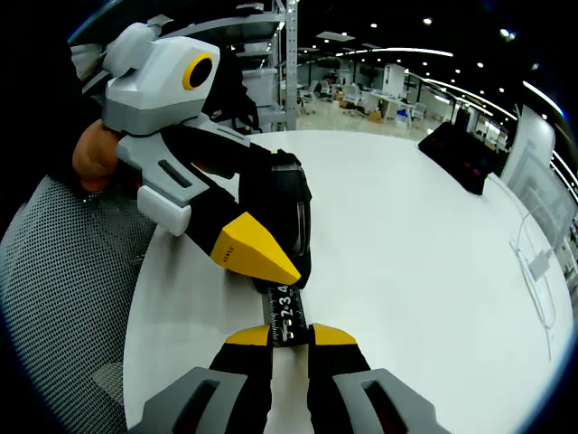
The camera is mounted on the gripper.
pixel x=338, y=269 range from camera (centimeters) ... 16.3
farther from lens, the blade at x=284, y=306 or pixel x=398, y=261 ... pixel x=398, y=261
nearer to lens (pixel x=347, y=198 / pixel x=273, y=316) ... pixel x=273, y=316
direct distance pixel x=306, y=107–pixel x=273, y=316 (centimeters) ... 429.3
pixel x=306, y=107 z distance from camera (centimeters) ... 346.3
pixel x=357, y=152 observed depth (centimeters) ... 34.3
